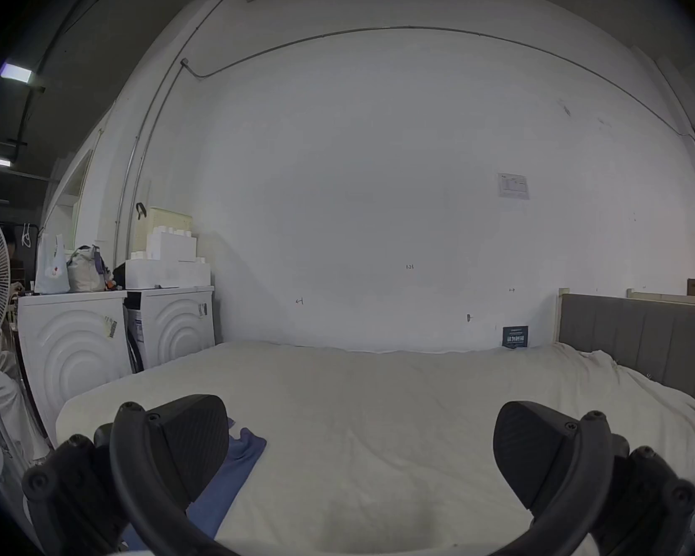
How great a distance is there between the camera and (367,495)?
11.61 inches

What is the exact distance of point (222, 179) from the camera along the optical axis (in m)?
1.56

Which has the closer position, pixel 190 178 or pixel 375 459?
pixel 375 459

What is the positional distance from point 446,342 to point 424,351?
0.14 m

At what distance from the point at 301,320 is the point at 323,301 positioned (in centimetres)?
18.6

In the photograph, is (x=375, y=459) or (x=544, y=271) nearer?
(x=375, y=459)

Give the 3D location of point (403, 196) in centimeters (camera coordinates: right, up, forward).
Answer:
(31.9, 47.5, 128.8)

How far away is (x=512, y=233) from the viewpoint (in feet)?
3.78

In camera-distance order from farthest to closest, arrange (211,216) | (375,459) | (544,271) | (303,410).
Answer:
(211,216) → (544,271) → (303,410) → (375,459)

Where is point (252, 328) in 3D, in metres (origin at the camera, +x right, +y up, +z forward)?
(-0.627, -0.326, 1.462)

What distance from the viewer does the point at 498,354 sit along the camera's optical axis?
0.97m

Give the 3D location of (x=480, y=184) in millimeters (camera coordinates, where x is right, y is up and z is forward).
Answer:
(782, 570, 1196)

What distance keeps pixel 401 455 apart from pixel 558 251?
1486 mm

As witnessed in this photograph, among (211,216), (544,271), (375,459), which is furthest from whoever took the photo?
(211,216)

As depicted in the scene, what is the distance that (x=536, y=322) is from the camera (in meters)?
1.10

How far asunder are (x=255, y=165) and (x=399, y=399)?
166.8 centimetres

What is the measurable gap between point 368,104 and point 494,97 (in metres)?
0.94

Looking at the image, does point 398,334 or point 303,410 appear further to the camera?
point 398,334

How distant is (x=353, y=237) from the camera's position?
1.34 metres

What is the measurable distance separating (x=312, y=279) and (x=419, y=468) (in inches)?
45.17

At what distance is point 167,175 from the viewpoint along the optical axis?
1.70 metres

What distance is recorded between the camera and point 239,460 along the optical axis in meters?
0.36

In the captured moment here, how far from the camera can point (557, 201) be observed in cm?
108.2
